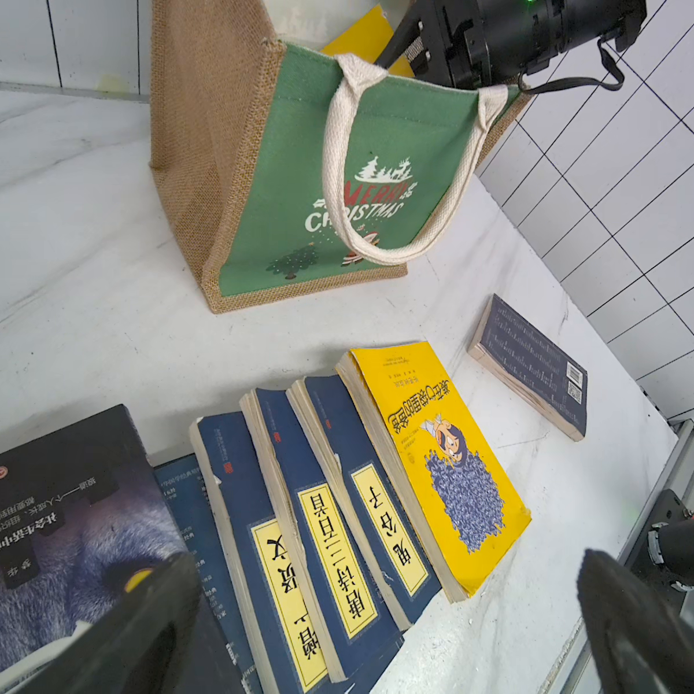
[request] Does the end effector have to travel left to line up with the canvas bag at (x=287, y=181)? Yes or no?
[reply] Yes.
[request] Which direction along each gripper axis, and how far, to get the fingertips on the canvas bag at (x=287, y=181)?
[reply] Left: 6.6 cm, then up: 6.3 cm, then forward: 23.3 cm.
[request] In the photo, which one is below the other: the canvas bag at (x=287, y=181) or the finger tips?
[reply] The finger tips.
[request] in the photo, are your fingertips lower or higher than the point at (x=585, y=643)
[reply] Higher.
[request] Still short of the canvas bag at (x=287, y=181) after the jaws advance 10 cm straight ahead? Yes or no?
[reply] Yes.
